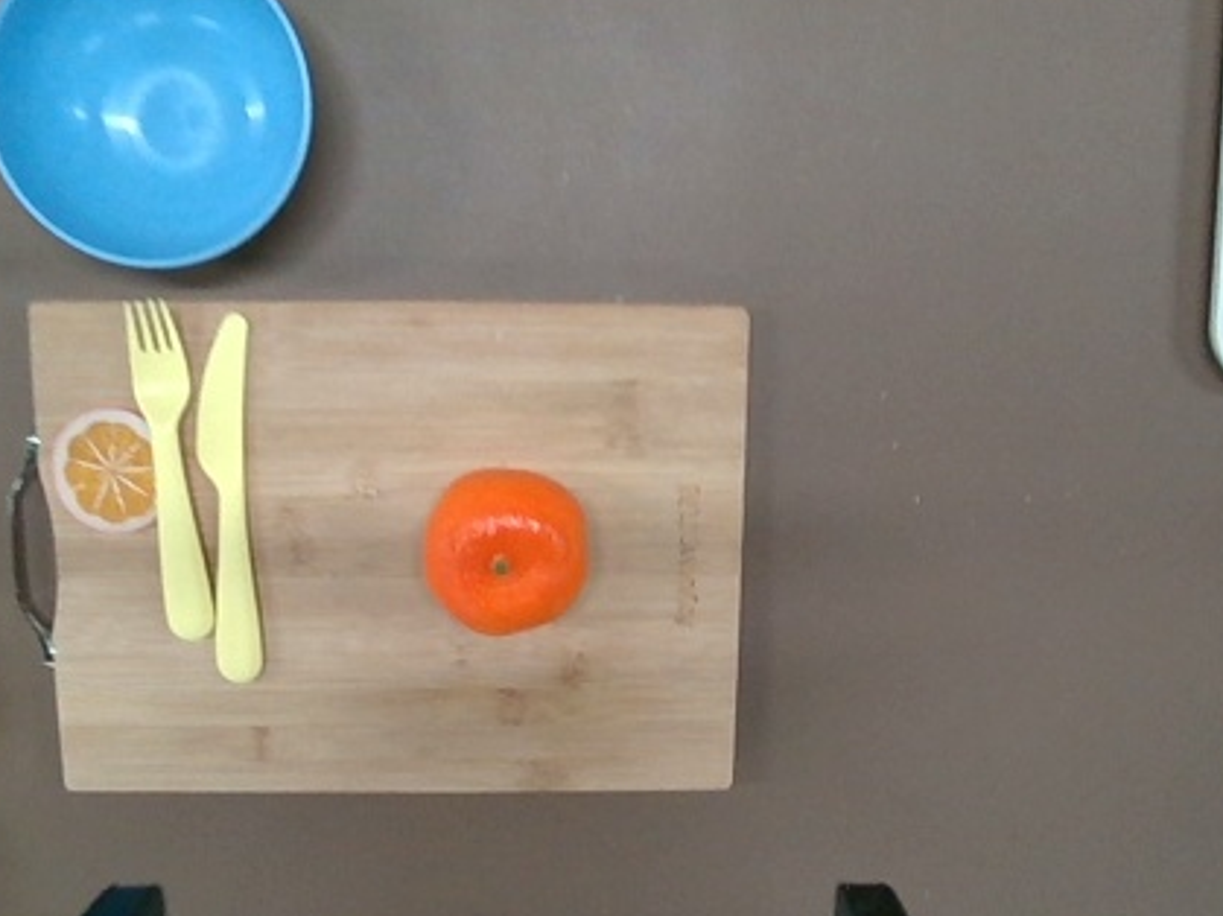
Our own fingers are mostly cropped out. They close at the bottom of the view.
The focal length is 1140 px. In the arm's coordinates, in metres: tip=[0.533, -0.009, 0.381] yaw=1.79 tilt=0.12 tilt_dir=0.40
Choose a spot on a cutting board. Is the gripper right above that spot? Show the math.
Cutting board: at (375, 398)
Spot straight below the gripper: (536, 453)
Offset right in the picture ≈ -0.075 m
Offset up in the picture ≈ 0.027 m
Picture right, in the arm's axes = (cos(yaw), sin(yaw)) = (cos(1.79), sin(1.79)) = (-0.217, 0.976)
Picture up, in the arm's axes = (-sin(yaw), cos(yaw)) = (-0.976, -0.217)
Move = offset right × picture right + offset up × picture up = -0.075 × (-0.217, 0.976) + 0.027 × (-0.976, -0.217) = (-0.010, -0.079) m
Target = tip + move = (0.533, -0.009) + (-0.010, -0.079) = (0.523, -0.088) m
Length of the move = √((-0.010)² + (-0.079)²) = 0.080 m
Lined up (within 0.02 m)? 0.080 ≥ 0.02, so no
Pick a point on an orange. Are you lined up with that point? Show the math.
Orange: at (503, 535)
Spot straight below the gripper: (536, 453)
Offset right in the picture ≈ -0.014 m
Offset up in the picture ≈ -0.026 m
Picture right, in the arm's axes = (cos(yaw), sin(yaw)) = (cos(1.79), sin(1.79)) = (-0.217, 0.976)
Picture up, in the arm's axes = (-sin(yaw), cos(yaw)) = (-0.976, -0.217)
Move = offset right × picture right + offset up × picture up = -0.014 × (-0.217, 0.976) + (-0.026) × (-0.976, -0.217) = (0.028, -0.008) m
Target = tip + move = (0.533, -0.009) + (0.028, -0.008) = (0.561, -0.017) m
Length of the move = √(0.028² + (-0.008)²) = 0.029 m
Lined up (within 0.02 m)? 0.029 ≥ 0.02, so no
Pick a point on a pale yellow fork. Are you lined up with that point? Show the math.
Pale yellow fork: at (161, 369)
Spot straight below the gripper: (536, 453)
Offset right in the picture ≈ -0.170 m
Offset up in the picture ≈ 0.043 m
Picture right, in the arm's axes = (cos(yaw), sin(yaw)) = (cos(1.79), sin(1.79)) = (-0.217, 0.976)
Picture up, in the arm's axes = (-sin(yaw), cos(yaw)) = (-0.976, -0.217)
Move = offset right × picture right + offset up × picture up = -0.170 × (-0.217, 0.976) + 0.043 × (-0.976, -0.217) = (-0.005, -0.175) m
Target = tip + move = (0.533, -0.009) + (-0.005, -0.175) = (0.528, -0.184) m
Length of the move = √((-0.005)² + (-0.175)²) = 0.175 m
Lined up (within 0.02 m)? 0.175 ≥ 0.02, so no
